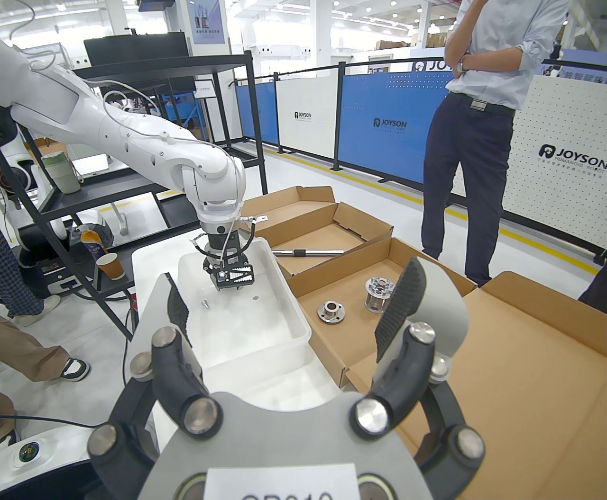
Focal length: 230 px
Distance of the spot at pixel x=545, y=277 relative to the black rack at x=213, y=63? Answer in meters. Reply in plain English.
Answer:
Straight-line distance, the black rack at x=213, y=63 to the spot at pixel x=545, y=277: 2.021 m.
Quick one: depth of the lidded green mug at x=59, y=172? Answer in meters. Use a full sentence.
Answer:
Along the camera's viewing axis, the lidded green mug at x=59, y=172 is 0.747 m out.
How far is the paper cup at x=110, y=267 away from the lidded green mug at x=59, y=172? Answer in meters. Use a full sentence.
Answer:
A straight line from the paper cup at x=110, y=267 to the lidded green mug at x=59, y=172 would be 0.382 m long.
